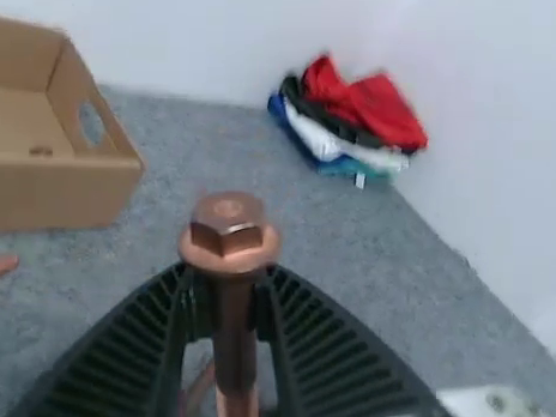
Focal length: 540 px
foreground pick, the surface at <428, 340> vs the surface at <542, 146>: surface at <428, 340>
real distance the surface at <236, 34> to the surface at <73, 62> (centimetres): 25
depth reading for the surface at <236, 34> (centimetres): 65
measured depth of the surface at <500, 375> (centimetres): 57
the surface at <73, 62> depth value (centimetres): 45
